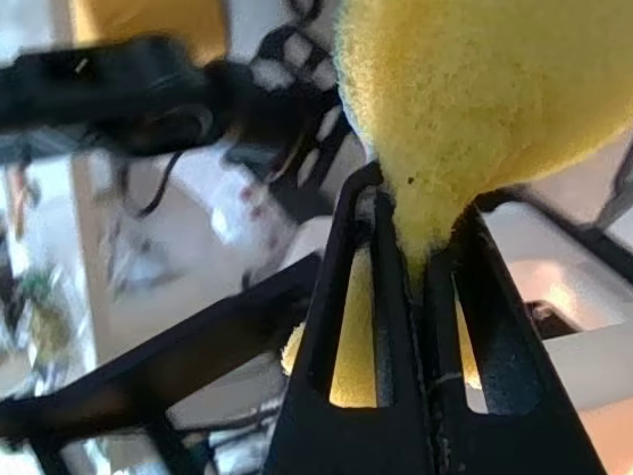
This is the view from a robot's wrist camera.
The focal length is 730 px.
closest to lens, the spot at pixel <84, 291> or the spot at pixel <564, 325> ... spot at pixel <564, 325>
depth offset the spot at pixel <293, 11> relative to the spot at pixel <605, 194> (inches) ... 35
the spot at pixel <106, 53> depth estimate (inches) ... 21
